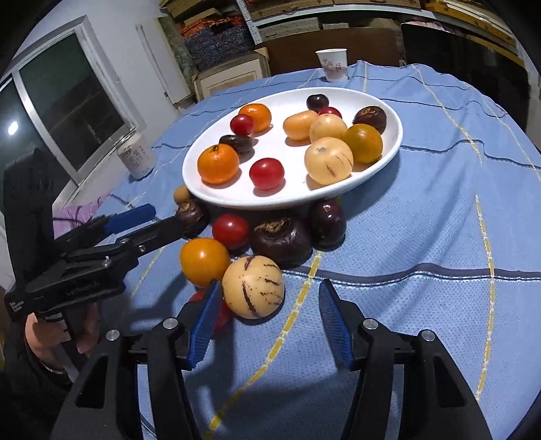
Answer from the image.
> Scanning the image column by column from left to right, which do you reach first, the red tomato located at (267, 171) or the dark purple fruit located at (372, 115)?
the red tomato
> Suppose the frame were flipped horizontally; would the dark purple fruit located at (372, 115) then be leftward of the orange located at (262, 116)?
yes
